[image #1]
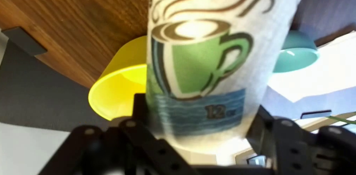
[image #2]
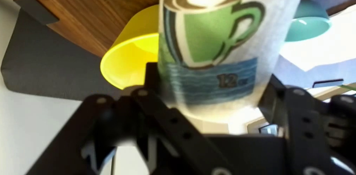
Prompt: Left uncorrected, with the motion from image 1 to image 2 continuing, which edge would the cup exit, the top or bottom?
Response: top

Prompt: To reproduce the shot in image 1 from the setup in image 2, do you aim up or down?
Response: up

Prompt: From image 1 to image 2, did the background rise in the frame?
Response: yes

